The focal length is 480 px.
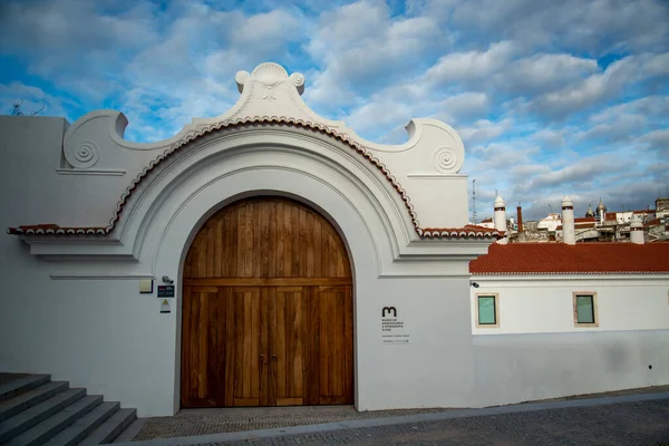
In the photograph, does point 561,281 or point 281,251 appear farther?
point 561,281

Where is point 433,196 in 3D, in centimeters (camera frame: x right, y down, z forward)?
(185, -49, 907)

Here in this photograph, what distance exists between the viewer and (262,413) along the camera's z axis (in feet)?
26.9

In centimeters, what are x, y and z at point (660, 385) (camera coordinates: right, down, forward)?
(676, 336, 1005)

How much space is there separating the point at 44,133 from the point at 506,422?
29.6 ft

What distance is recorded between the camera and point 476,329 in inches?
919

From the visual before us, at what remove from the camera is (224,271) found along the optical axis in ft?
28.8

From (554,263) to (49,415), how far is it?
2363cm

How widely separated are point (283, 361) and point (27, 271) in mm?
4607

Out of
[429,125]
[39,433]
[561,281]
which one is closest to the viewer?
[39,433]

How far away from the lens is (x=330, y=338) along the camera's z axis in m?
8.79

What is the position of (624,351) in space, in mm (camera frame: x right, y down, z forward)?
(5840, 2589, 9742)

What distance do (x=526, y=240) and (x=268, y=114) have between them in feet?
119

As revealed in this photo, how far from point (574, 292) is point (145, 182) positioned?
21833 millimetres

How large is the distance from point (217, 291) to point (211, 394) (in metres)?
1.78

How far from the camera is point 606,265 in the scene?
25188 mm

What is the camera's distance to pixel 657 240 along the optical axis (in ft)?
119

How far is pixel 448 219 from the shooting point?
9062 mm

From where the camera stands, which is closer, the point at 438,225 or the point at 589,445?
the point at 589,445

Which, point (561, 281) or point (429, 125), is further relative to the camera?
point (561, 281)

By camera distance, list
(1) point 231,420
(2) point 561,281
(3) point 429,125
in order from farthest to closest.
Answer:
(2) point 561,281 > (3) point 429,125 > (1) point 231,420

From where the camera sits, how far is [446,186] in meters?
9.10

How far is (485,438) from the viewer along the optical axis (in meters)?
6.55
